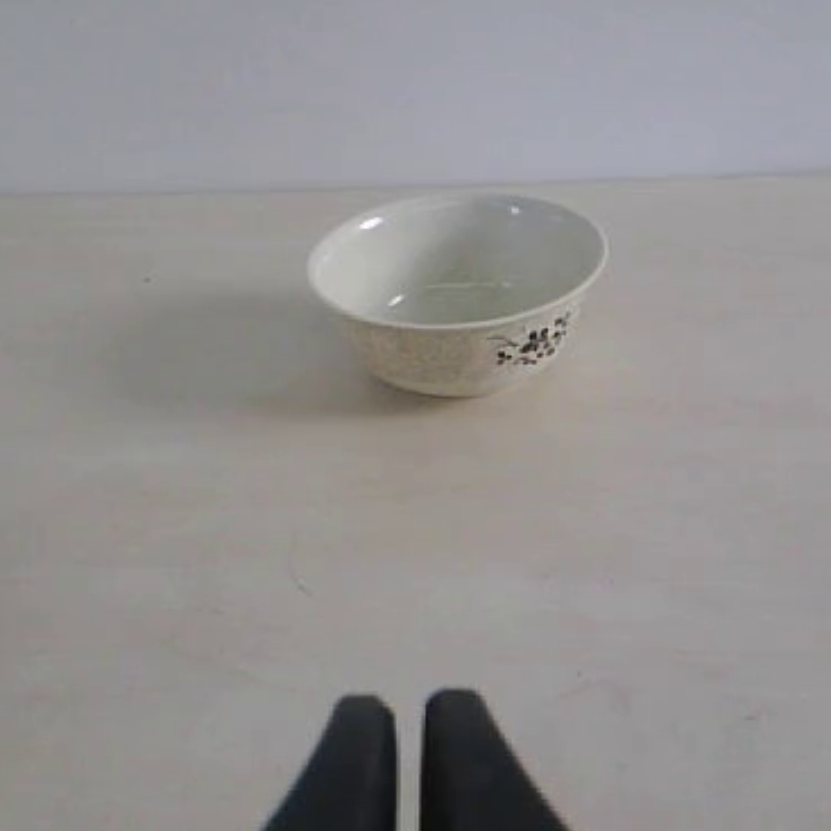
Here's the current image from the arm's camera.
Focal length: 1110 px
I'm curious how wide the white bowl is. Use cm.
11.3 cm
